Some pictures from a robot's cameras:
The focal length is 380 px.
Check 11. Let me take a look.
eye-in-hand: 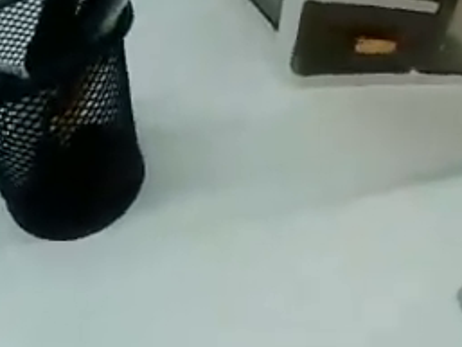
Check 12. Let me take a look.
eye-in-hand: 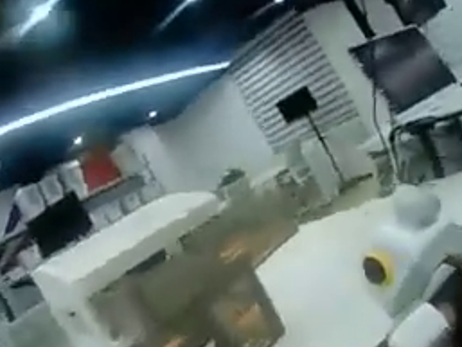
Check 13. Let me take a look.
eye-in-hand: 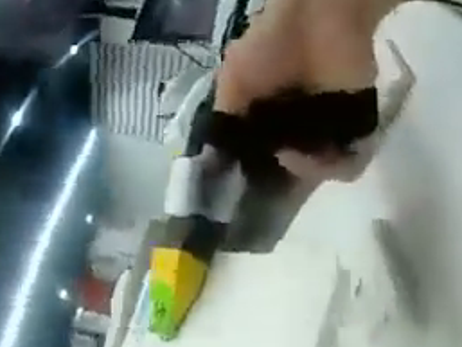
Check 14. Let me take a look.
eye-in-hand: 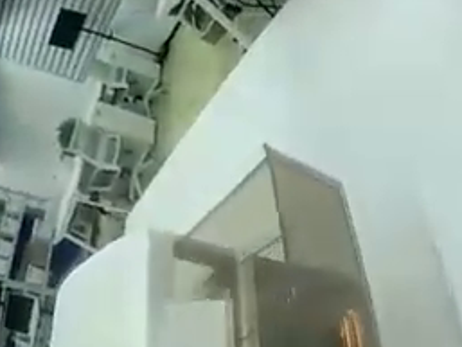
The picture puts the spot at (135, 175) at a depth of 382.8 centimeters.
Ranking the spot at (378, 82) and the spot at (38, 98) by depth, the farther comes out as the spot at (38, 98).
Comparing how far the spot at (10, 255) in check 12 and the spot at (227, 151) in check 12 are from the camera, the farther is the spot at (227, 151) in check 12.
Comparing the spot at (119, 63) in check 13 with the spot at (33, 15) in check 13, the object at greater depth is the spot at (119, 63) in check 13.
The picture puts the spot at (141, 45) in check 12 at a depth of 402.9 centimeters.
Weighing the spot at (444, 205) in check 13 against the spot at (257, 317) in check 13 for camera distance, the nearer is the spot at (257, 317) in check 13.
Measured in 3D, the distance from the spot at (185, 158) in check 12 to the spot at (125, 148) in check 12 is 110.3 centimeters.
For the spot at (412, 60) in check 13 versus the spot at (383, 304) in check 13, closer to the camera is the spot at (383, 304) in check 13.
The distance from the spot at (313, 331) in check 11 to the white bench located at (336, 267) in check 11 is 3.6 centimeters.
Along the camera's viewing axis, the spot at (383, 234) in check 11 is 19.1 centimeters out.
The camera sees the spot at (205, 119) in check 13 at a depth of 21.4 centimeters.
